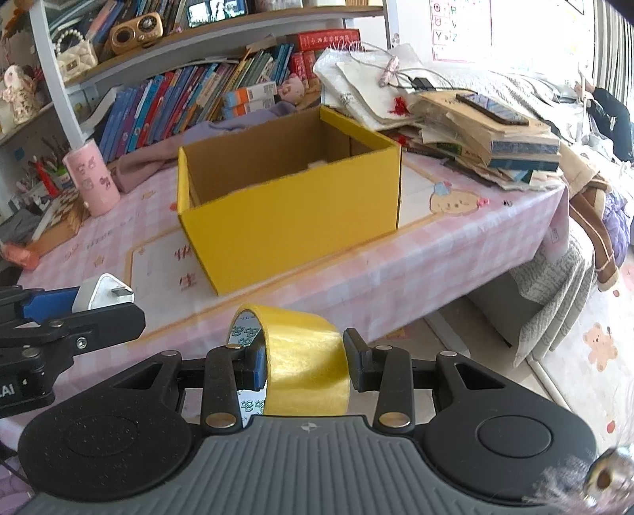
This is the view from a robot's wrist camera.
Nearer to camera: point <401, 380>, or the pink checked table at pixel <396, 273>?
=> point <401, 380>
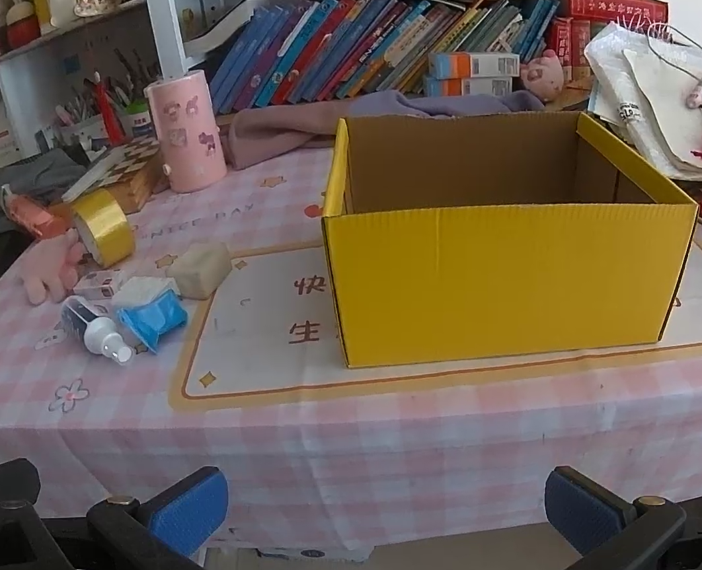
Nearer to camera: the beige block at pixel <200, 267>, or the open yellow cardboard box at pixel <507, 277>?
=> open yellow cardboard box
